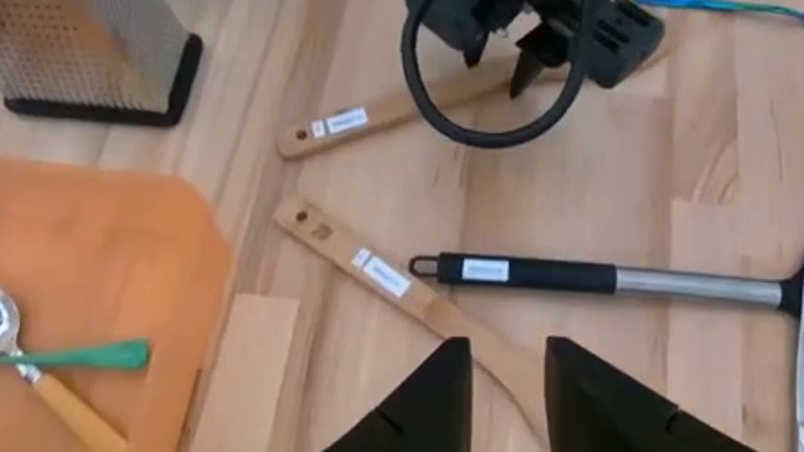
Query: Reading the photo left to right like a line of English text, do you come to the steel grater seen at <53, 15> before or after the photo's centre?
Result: before
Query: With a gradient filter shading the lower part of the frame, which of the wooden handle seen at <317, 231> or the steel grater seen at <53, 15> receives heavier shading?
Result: the wooden handle
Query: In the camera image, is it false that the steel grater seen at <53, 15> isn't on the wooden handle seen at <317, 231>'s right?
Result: no
